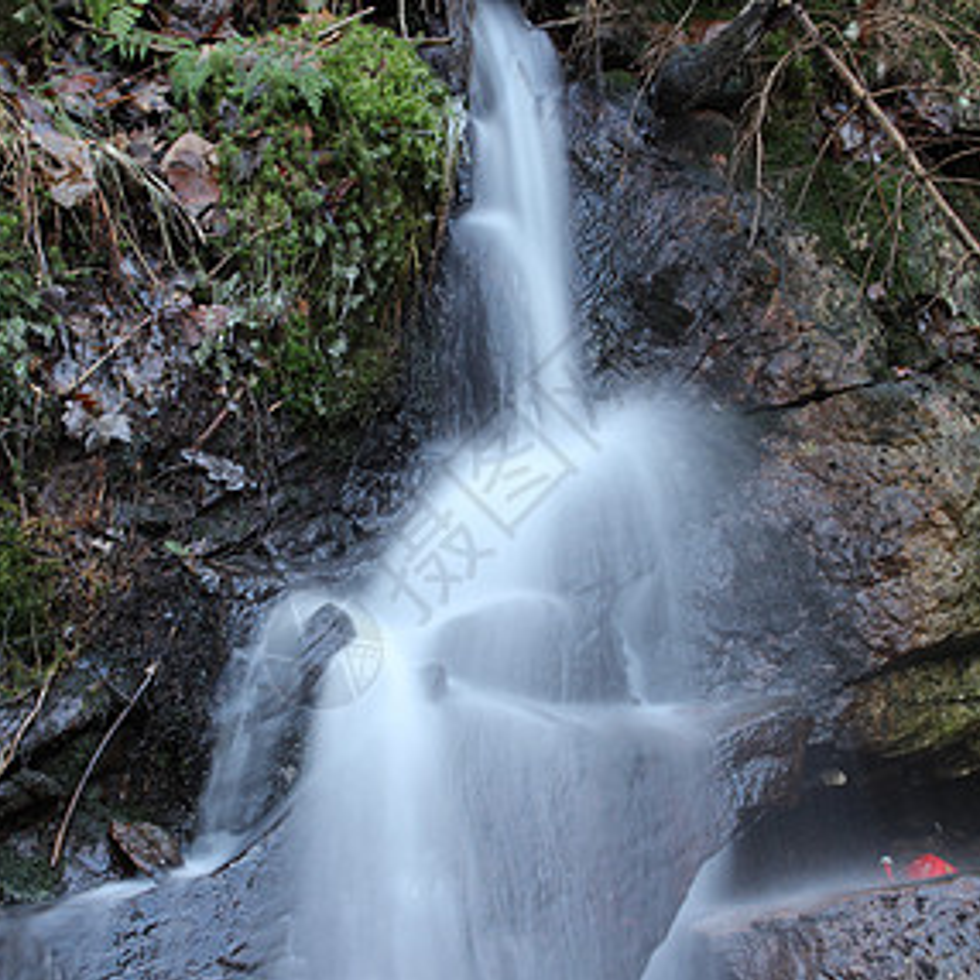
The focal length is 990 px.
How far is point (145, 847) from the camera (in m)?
3.062
